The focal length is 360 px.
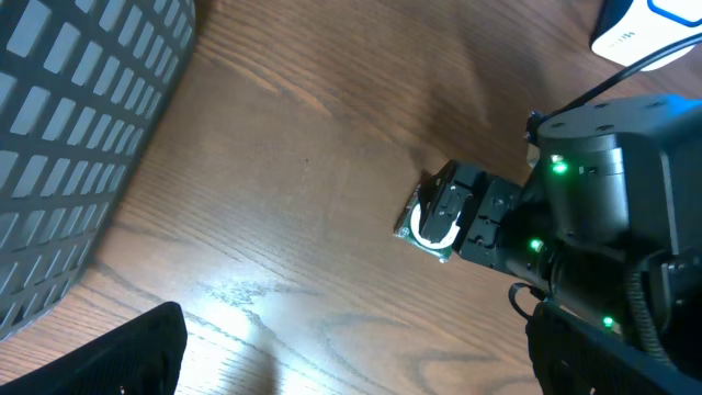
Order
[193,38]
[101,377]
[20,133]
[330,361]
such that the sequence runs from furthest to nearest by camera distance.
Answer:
[330,361]
[193,38]
[20,133]
[101,377]

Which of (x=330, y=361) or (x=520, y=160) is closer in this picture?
(x=330, y=361)

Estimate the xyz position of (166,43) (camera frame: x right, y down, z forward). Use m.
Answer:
(-0.154, -0.127, 0.289)

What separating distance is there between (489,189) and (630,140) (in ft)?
0.395

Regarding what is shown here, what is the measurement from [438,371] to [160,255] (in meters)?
0.328

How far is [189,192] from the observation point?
371mm

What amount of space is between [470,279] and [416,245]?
0.084 m

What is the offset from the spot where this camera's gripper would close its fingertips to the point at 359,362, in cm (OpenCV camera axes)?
(0.6, 14.7, 29.5)

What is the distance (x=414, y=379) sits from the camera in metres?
0.398

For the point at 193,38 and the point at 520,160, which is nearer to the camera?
the point at 193,38

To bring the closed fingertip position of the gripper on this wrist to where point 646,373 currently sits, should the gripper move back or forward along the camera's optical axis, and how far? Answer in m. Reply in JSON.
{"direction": "back", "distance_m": 0.034}

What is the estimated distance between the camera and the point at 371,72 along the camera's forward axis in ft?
1.298

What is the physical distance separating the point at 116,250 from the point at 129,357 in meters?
0.347

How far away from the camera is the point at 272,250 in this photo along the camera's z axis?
381 millimetres

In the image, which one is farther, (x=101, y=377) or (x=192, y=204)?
(x=192, y=204)

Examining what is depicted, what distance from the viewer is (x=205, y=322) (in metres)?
0.372

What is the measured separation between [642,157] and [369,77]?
0.303 meters

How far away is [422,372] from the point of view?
0.399m

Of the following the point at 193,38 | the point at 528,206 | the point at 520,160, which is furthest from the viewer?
the point at 520,160

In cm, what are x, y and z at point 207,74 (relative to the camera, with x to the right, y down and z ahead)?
(-15.5, -13.1, 37.5)

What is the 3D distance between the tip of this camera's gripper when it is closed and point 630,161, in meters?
0.127

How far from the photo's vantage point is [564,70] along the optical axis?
0.423 meters

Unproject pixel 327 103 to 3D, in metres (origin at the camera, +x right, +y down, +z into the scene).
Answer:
(-0.030, -0.103, 0.389)

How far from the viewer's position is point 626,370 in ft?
0.206

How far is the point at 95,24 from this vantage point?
0.653 feet

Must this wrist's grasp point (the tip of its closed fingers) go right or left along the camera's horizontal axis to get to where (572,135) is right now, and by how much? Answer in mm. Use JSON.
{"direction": "right", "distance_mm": 97}

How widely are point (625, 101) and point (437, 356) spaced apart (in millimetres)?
323
